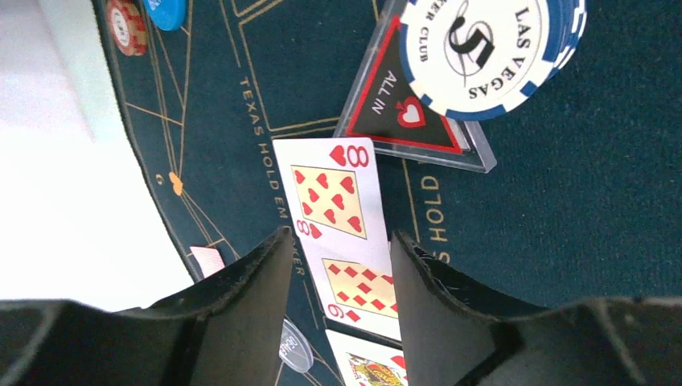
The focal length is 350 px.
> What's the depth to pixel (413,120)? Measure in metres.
0.128 metres
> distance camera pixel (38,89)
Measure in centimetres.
42.9 centimetres
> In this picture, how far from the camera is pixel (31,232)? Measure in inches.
17.3 inches
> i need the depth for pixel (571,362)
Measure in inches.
1.4 inches
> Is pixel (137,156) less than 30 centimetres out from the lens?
no
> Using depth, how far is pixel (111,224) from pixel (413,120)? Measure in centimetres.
53.3 centimetres
